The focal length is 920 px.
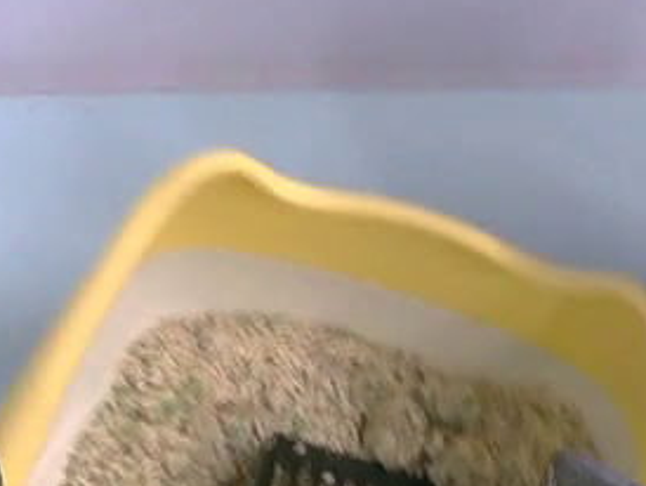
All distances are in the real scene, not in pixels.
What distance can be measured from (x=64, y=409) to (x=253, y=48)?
0.35m

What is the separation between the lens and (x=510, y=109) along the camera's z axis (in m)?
0.76

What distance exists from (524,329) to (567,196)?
0.27 metres

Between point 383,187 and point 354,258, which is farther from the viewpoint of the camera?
point 383,187

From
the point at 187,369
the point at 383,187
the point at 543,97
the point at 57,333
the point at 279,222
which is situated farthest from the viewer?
the point at 543,97

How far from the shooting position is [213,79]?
68.3 cm

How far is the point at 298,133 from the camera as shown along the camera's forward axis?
0.67m

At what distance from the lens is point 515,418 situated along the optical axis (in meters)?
0.45

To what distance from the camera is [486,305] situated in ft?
1.44

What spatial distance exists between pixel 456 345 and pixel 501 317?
32mm

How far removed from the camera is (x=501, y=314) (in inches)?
17.35

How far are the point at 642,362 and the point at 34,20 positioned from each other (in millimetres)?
432

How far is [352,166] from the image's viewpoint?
0.66 metres

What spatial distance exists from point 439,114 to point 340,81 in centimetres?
8.0

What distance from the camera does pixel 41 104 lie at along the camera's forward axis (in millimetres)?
627

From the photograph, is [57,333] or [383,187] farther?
[383,187]

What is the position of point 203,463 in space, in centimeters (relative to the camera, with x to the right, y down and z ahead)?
(-5.6, 10.3, 42.0)

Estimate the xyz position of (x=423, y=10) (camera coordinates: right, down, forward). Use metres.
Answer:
(0.073, -0.169, 0.708)

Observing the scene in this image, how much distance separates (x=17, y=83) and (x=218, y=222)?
0.28 metres

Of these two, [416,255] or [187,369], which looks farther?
[187,369]

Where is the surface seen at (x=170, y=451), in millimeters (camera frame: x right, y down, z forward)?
(-71, 98, 421)

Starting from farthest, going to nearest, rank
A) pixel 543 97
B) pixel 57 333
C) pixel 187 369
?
pixel 543 97, pixel 187 369, pixel 57 333

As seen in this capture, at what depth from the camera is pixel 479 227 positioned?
642mm
